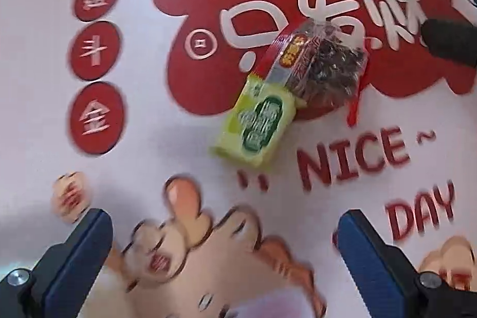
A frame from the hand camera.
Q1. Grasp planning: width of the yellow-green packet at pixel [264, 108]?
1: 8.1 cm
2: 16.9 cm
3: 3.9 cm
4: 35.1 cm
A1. 3

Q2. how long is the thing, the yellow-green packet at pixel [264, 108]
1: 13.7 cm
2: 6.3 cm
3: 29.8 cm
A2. 2

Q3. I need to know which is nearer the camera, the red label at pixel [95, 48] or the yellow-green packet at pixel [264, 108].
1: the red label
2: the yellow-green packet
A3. 2

